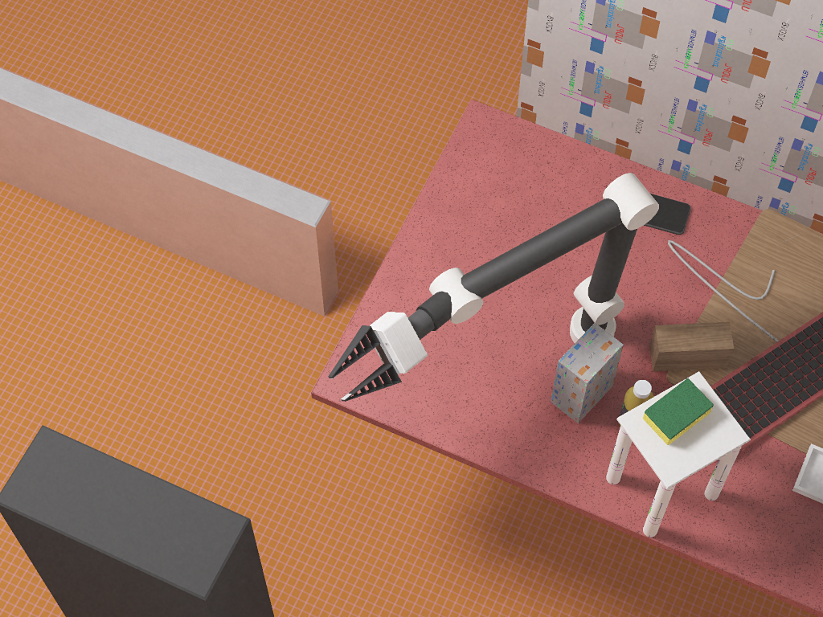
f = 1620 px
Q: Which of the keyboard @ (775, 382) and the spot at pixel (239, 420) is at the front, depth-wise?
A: Closer: the keyboard @ (775, 382)
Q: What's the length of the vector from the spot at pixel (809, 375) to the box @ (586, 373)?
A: It's about 0.46 meters.
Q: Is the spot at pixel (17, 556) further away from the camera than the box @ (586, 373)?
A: Yes
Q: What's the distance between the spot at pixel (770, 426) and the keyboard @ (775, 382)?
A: It's about 0.09 meters.
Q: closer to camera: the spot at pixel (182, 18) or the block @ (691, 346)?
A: That would be the block @ (691, 346).
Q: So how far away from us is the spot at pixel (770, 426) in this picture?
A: The spot at pixel (770, 426) sits about 2.94 meters away.
